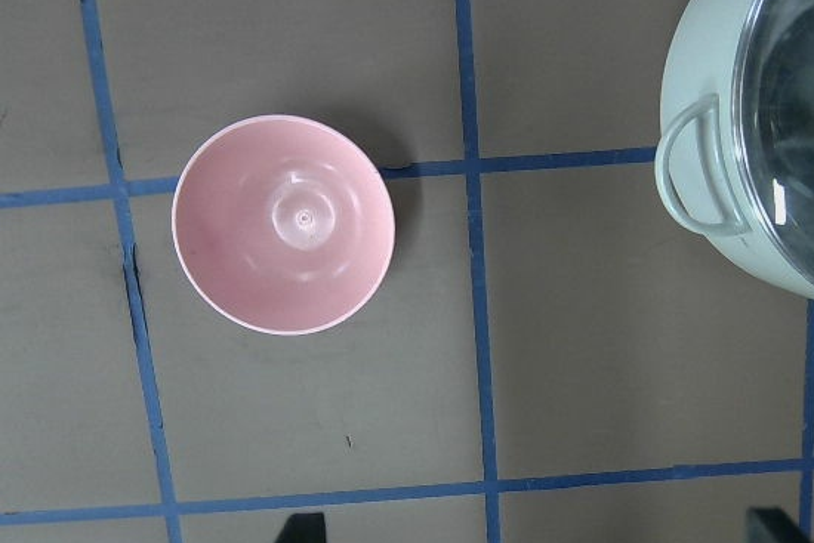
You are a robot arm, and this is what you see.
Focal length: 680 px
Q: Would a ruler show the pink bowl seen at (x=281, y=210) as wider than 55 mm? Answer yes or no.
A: Yes.
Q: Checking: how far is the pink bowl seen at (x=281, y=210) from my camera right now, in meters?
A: Around 0.460 m.
